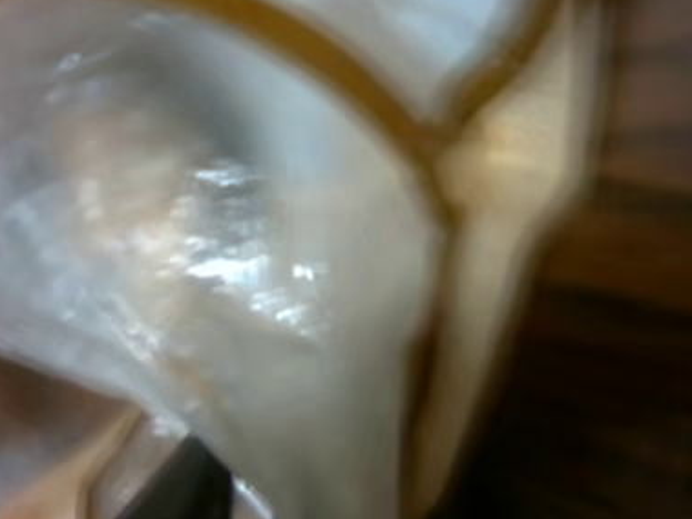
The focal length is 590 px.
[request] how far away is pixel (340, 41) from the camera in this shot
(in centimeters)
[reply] about 7.1 cm
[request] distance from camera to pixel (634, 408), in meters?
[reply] about 0.068 m
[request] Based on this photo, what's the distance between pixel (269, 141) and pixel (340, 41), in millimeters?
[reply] about 19 mm
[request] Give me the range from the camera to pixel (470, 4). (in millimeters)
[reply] about 60 mm
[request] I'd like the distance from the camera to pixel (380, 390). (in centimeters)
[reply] about 8.4 cm
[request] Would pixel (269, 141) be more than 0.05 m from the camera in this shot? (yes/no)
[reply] yes
